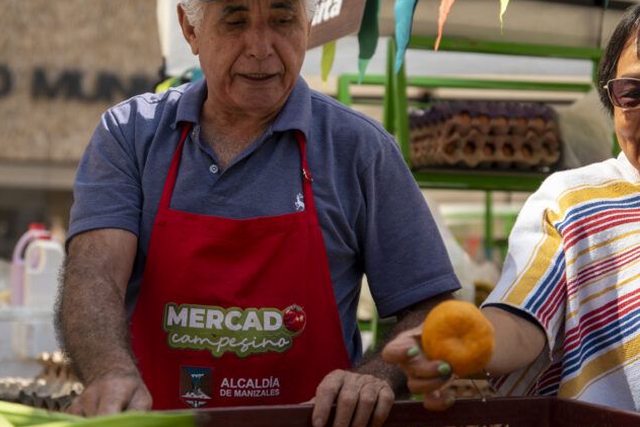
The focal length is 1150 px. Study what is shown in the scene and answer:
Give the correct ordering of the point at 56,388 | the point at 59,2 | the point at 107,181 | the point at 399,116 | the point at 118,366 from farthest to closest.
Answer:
1. the point at 59,2
2. the point at 399,116
3. the point at 56,388
4. the point at 107,181
5. the point at 118,366

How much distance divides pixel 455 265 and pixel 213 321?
3017mm

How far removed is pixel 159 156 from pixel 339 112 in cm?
42

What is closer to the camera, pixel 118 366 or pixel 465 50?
pixel 118 366

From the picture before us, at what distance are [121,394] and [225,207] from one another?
0.64 m

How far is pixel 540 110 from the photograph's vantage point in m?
5.42

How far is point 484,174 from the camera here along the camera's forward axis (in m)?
5.36

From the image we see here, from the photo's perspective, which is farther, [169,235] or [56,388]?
[56,388]

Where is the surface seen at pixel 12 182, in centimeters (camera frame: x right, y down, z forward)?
(-680, -70, 2543)

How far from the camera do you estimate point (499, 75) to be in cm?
733

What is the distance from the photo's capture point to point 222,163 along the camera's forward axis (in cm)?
252

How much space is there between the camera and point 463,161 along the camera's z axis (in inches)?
208

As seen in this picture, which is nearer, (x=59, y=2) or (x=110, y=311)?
(x=110, y=311)

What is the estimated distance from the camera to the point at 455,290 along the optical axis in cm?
254

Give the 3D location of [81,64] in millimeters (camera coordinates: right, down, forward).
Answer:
(-5263, -3290, 25291)

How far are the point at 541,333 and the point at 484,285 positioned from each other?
3.67m

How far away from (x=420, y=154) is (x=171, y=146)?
2.93 meters

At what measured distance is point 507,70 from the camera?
7124mm

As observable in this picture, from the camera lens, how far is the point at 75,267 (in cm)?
239

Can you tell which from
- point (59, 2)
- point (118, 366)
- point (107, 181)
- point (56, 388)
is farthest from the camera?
point (59, 2)

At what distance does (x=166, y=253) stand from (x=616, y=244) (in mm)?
932

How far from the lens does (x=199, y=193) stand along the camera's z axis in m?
2.48

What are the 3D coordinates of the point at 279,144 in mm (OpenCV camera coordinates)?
(-90, -153, 2550)
